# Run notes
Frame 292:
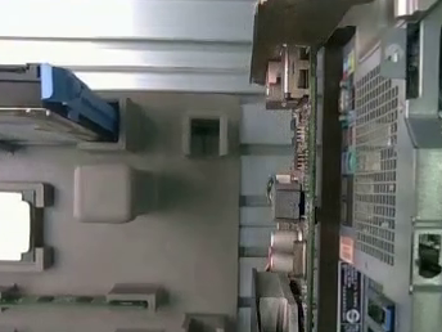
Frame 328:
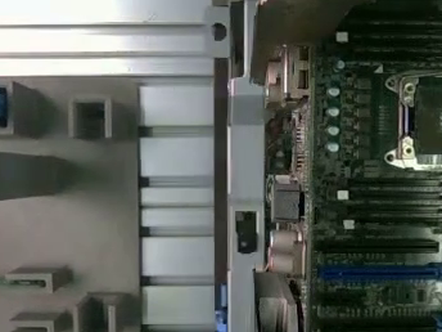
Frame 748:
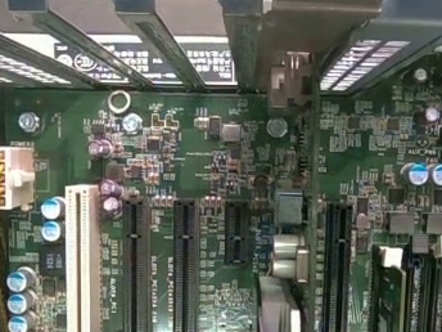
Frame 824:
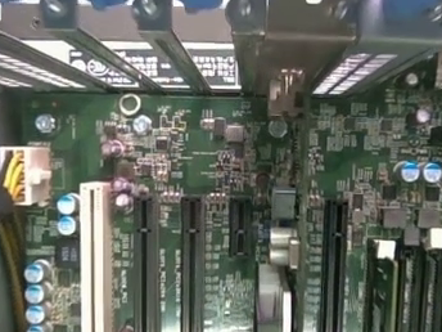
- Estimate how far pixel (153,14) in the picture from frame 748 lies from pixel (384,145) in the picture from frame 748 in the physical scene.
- 5.1 inches.
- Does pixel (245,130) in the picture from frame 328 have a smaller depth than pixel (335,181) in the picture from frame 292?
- Yes.
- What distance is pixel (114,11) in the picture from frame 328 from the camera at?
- 16.2 inches.
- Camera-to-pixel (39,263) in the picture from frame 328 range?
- 16.0 inches.
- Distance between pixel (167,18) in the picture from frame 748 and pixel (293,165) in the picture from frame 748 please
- 4.3 inches.
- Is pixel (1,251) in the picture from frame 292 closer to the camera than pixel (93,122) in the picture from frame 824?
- No.
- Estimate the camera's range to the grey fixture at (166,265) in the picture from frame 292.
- 15.3 inches.
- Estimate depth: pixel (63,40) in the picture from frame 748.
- 5.0 inches.
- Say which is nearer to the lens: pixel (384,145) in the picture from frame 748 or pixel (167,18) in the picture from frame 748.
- Pixel (167,18) in the picture from frame 748.
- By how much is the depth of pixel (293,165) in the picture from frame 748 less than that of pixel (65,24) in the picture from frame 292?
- 8.0 inches.
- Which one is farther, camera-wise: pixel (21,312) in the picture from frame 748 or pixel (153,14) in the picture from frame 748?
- Pixel (21,312) in the picture from frame 748.
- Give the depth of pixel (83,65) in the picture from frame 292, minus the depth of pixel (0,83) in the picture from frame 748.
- 8.2 inches.
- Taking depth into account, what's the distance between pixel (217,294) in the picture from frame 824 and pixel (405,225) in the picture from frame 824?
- 3.4 inches.
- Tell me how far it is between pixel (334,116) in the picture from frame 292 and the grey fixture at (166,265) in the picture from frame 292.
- 6.7 inches.
